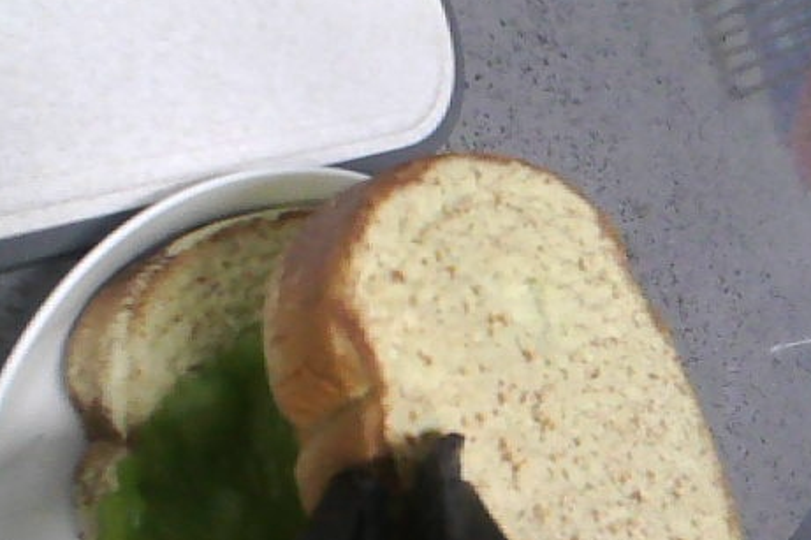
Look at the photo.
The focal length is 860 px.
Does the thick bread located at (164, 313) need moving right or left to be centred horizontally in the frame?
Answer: right
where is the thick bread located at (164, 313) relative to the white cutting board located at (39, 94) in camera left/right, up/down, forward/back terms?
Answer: 0.03 metres to the right; 0.04 metres down; 0.01 metres back
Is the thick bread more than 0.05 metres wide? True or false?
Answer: false
